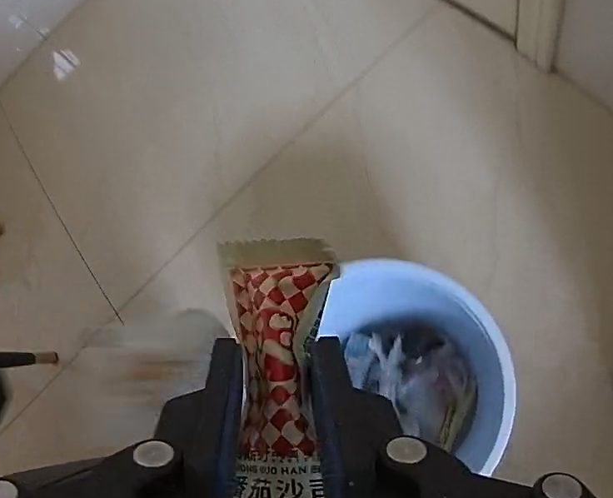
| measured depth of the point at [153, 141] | 37.2 inches |
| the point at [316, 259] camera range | 5.3 inches |
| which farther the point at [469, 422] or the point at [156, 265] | the point at [156, 265] |
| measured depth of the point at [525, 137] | 29.9 inches |
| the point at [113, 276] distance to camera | 34.5 inches |
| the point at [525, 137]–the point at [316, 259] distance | 29.0 inches |
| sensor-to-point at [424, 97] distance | 32.5 inches |
